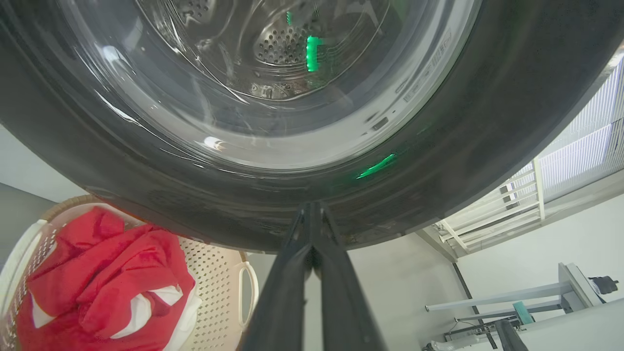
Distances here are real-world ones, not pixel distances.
- Estimate the distance that separates point (81, 213) and point (128, 321). Answer in a sentence.
- I'd say 7in.
- distance from point (52, 317) to point (145, 314)? Tell me briefly.
- Close to 4in.
- How far from the camera would you say point (52, 317) is? Tell me briefly.
- Maybe 11in.
- How far into the scene is point (75, 319), counting from the camera? Tell me briefly.
- About 11in.
- Range to point (128, 321)? Tell me briefly.
- About 11in.
